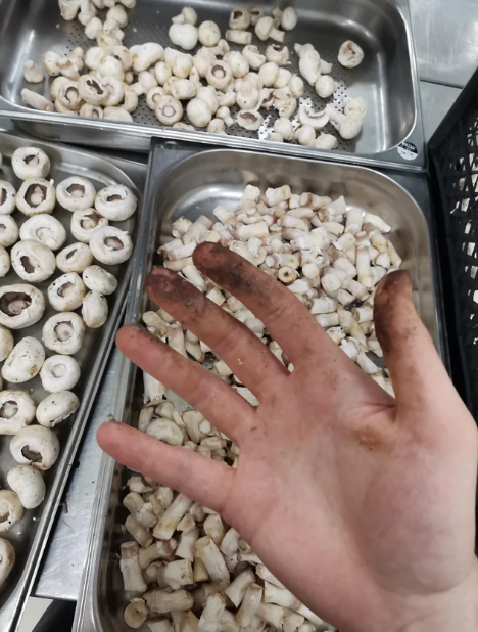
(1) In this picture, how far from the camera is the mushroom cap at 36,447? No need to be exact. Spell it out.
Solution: Sixty centimetres
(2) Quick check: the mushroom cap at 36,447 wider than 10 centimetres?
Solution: No
